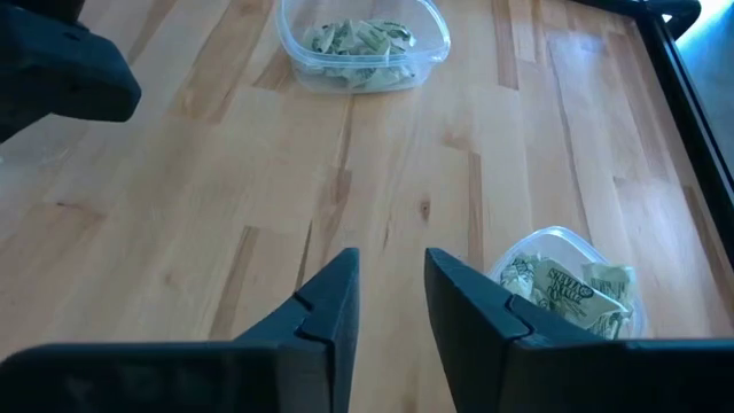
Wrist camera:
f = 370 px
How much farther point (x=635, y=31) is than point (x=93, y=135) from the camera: 22.0 centimeters.
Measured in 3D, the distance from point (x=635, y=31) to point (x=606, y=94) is 16.5 centimeters.
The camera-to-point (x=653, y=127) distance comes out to 39.2 centimeters.
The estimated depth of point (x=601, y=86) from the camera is 41.2 centimeters.
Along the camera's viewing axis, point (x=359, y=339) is 23.2 centimeters out.
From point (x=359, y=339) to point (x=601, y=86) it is 38.8 centimeters.
